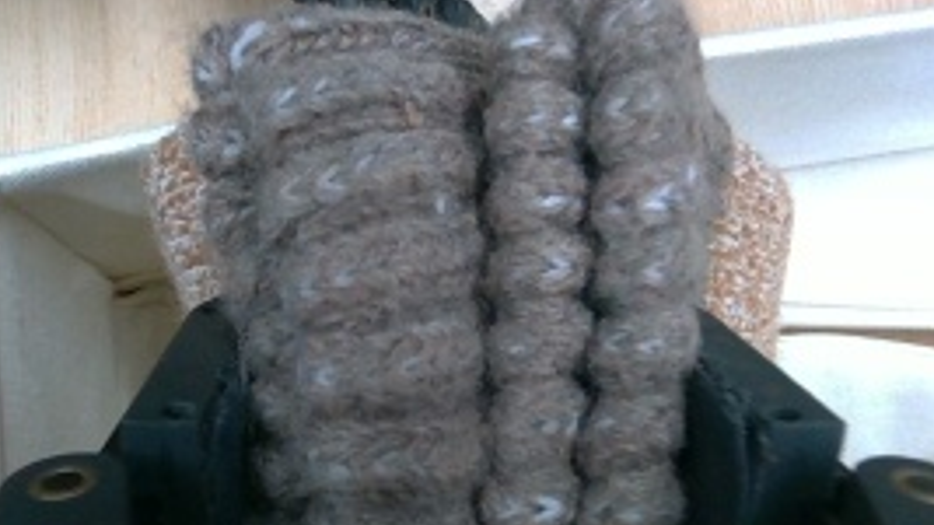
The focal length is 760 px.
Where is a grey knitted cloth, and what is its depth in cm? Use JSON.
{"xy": [463, 180], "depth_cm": 8.3}
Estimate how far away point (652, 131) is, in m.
0.080
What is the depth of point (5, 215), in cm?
13.2
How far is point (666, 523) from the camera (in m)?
0.081
